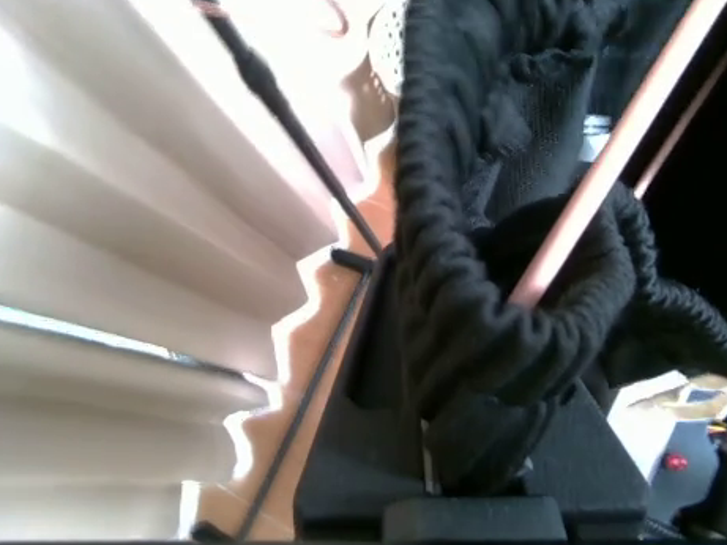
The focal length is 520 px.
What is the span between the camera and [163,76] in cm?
80.4

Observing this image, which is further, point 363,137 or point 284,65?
point 363,137

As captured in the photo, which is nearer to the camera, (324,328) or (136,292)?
(136,292)

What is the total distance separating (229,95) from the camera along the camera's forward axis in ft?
2.991

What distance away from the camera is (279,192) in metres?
1.148

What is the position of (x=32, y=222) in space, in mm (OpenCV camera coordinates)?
(-462, -70, 755)

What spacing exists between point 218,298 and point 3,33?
0.648 metres

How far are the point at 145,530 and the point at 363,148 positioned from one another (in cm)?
104.7

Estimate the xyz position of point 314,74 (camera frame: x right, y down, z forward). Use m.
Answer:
(-0.098, -0.412, 1.082)

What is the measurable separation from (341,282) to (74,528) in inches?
31.06

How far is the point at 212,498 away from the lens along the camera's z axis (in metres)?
1.336

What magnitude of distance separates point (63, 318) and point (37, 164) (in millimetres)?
228

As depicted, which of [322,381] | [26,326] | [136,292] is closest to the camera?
[26,326]

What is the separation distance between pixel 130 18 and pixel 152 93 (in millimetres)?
121

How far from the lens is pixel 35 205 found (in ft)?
2.454

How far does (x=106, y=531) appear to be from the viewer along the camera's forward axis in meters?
1.041

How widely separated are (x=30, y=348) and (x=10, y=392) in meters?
0.088

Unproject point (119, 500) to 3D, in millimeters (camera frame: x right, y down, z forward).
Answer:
(-494, 465, 1076)

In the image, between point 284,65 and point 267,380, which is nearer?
point 284,65

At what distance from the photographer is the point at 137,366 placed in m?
0.949

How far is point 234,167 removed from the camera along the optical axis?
102.6 centimetres

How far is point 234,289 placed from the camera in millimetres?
1174

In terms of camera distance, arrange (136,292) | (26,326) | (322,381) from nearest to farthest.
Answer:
(26,326), (136,292), (322,381)
